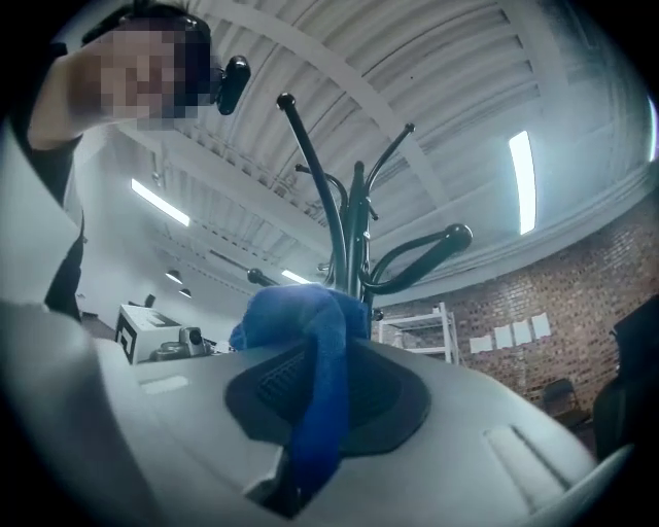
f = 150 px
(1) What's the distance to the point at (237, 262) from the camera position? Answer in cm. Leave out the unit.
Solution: 328
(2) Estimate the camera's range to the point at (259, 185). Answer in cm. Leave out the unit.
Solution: 180
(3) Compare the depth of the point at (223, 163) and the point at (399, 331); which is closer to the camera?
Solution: point at (223, 163)
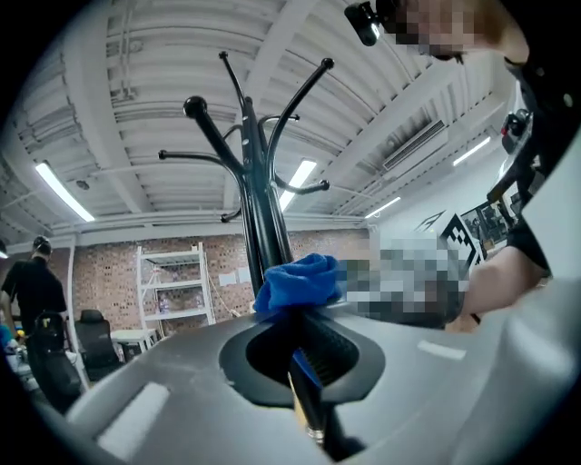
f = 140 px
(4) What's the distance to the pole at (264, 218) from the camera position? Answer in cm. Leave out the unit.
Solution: 16
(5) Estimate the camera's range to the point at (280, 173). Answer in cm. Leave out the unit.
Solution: 225
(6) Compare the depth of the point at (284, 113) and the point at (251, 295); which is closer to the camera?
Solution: point at (284, 113)
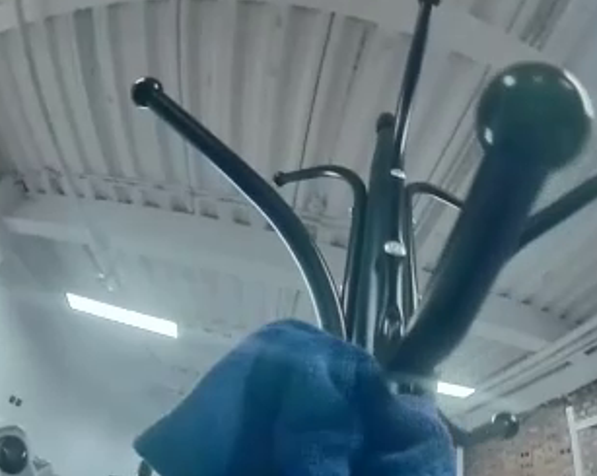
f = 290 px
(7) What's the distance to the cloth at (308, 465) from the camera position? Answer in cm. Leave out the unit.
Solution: 7
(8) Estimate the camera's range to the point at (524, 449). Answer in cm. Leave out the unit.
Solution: 200
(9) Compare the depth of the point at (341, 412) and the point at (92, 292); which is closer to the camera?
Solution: point at (341, 412)
